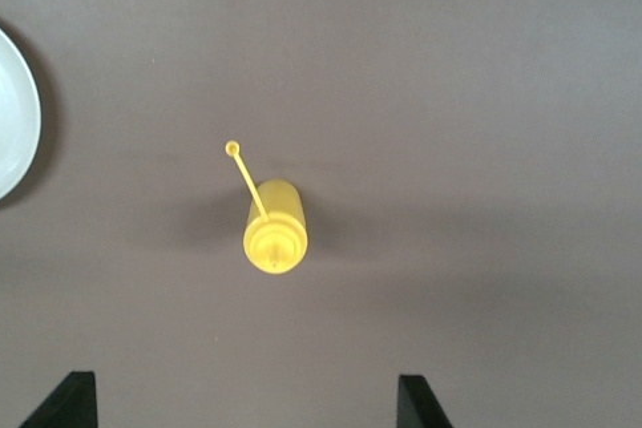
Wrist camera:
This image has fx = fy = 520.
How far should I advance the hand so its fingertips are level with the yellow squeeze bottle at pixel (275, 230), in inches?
8.2

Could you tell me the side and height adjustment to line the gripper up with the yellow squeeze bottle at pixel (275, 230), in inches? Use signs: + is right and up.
0.2, 0.5

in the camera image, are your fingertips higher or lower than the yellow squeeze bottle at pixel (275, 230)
lower

